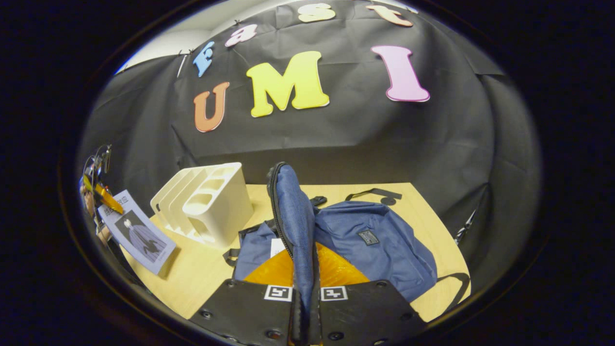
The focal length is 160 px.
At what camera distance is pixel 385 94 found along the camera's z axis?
0.43m

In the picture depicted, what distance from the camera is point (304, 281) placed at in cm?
7.5

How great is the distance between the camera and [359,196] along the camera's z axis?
52.8 centimetres

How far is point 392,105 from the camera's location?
0.44m

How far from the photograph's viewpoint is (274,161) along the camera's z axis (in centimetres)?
67.9

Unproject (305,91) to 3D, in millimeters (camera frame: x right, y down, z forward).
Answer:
(-7, -355, 542)

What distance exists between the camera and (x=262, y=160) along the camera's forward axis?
0.70m

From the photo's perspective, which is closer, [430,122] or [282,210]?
[282,210]

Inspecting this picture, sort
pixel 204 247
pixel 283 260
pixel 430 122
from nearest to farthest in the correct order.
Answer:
pixel 283 260 → pixel 204 247 → pixel 430 122

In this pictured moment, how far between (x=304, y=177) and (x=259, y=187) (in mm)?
220

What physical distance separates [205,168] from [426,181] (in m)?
0.84

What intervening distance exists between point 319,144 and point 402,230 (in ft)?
1.43

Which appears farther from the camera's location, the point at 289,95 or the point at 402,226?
the point at 289,95

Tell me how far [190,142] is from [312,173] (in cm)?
83.0

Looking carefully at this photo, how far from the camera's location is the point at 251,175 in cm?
75.2

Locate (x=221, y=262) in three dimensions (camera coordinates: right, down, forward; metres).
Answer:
(-0.209, 0.239, 0.285)

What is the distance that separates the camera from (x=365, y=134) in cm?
51.9

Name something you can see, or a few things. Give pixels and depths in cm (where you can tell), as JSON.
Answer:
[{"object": "black strap", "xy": [373, 193], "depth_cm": 53.5}, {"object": "blue schoolbag", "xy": [380, 240], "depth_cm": 28.8}, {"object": "bookshelf", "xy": [208, 201]}]
